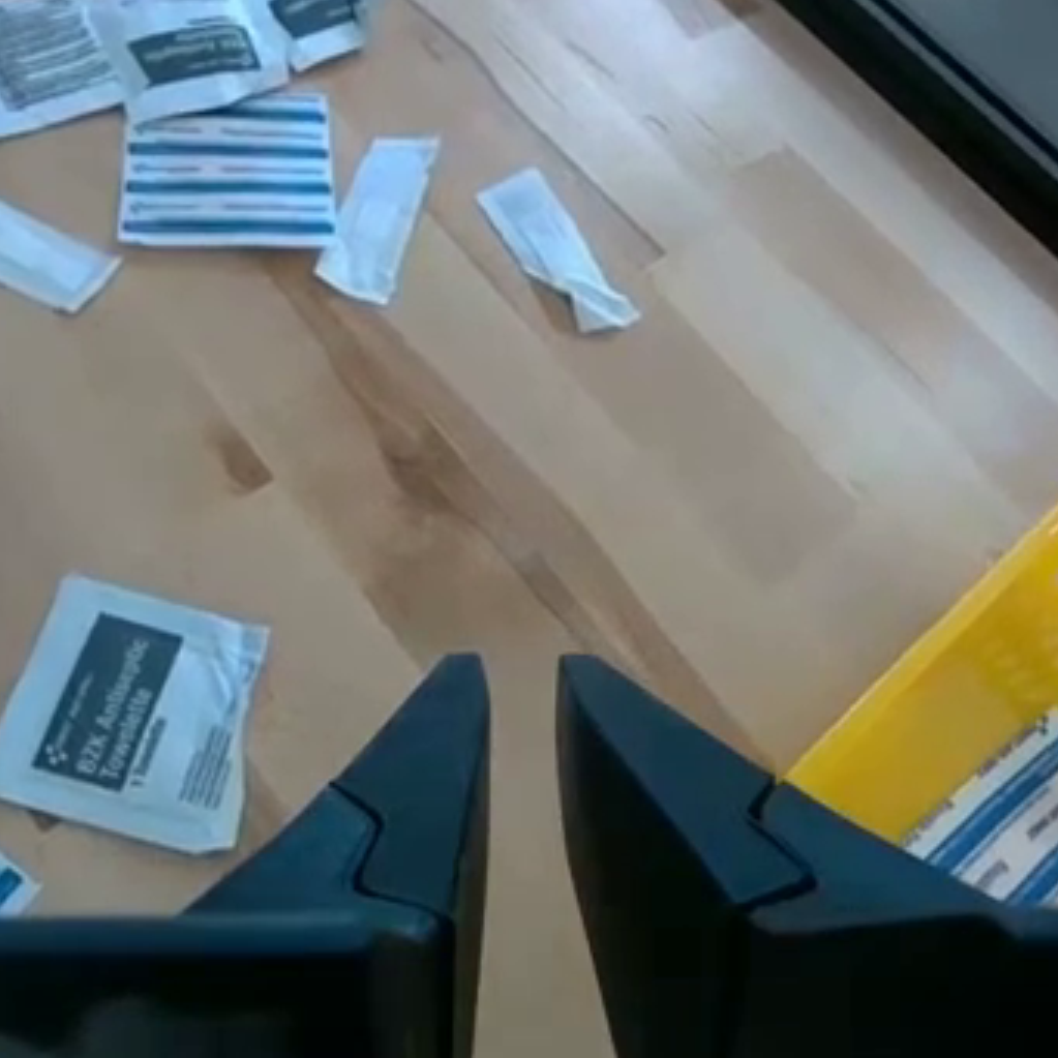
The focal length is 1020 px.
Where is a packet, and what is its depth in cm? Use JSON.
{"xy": [193, 35], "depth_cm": 31.2}
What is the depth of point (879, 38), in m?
0.357
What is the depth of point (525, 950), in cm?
21.4
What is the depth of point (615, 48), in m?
0.350
